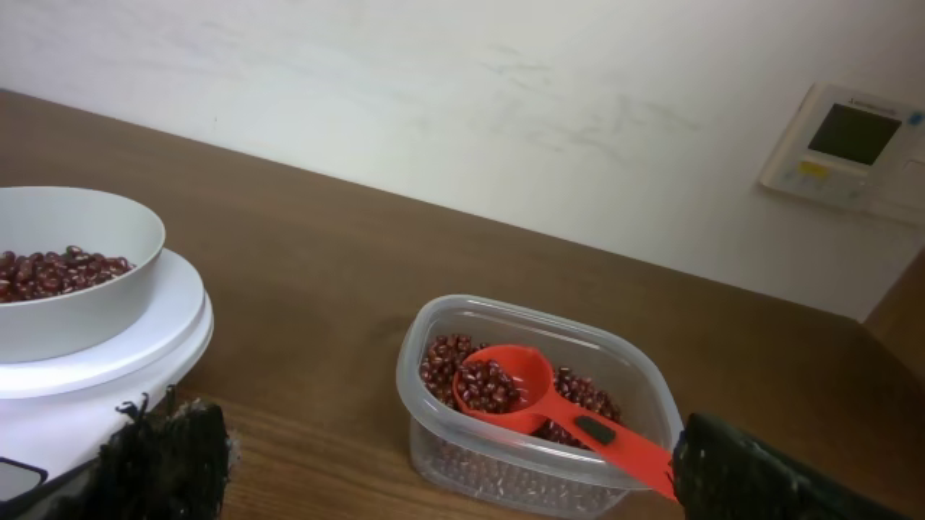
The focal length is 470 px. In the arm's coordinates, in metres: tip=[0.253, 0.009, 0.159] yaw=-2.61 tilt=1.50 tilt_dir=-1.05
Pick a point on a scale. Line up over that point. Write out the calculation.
Scale: at (62, 392)
Where the gripper would land: below the image
Gap right in the image ≈ -0.172 m
Gap up in the image ≈ 0.104 m
Image right, in the arm's axes = (cos(yaw), sin(yaw)) = (cos(-2.61), sin(-2.61)) = (-0.862, -0.507)
Image up, in the arm's axes = (-sin(yaw), cos(yaw)) = (0.507, -0.862)
Move = gap right × image right + gap up × image up = -0.172 × (-0.862, -0.507) + 0.104 × (0.507, -0.862) = (0.201, -0.002) m
Goal = tip + move = (0.253, 0.009) + (0.201, -0.002) = (0.454, 0.007) m
Length of the move = √(0.201² + (-0.002)²) = 0.201 m
Lined up to begin with (within 0.02 m)? 0.201 ≥ 0.02, so no
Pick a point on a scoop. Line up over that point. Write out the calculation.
Scoop: at (627, 449)
Where the gripper would land: below the image
Gap right in the image ≈ 0.103 m
Gap up in the image ≈ 0.084 m
Image right, in the arm's axes = (cos(yaw), sin(yaw)) = (cos(-2.61), sin(-2.61)) = (-0.862, -0.507)
Image up, in the arm's axes = (-sin(yaw), cos(yaw)) = (0.507, -0.862)
Move = gap right × image right + gap up × image up = 0.103 × (-0.862, -0.507) + 0.084 × (0.507, -0.862) = (-0.046, -0.125) m
Goal = tip + move = (0.253, 0.009) + (-0.046, -0.125) = (0.207, -0.116) m
Length of the move = √((-0.046)² + (-0.125)²) = 0.133 m
Lined up to begin with (within 0.02 m)? 0.133 ≥ 0.02, so no
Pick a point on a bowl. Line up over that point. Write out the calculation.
Bowl: at (52, 217)
Where the gripper would land: below the image
Gap right in the image ≈ -0.239 m
Gap up in the image ≈ 0.199 m
Image right, in the arm's axes = (cos(yaw), sin(yaw)) = (cos(-2.61), sin(-2.61)) = (-0.862, -0.507)
Image up, in the arm's axes = (-sin(yaw), cos(yaw)) = (0.507, -0.862)
Move = gap right × image right + gap up × image up = -0.239 × (-0.862, -0.507) + 0.199 × (0.507, -0.862) = (0.307, -0.050) m
Goal = tip + move = (0.253, 0.009) + (0.307, -0.050) = (0.560, -0.041) m
Length of the move = √(0.307² + (-0.050)²) = 0.311 m
Lined up to begin with (within 0.02 m)? 0.311 ≥ 0.02, so no
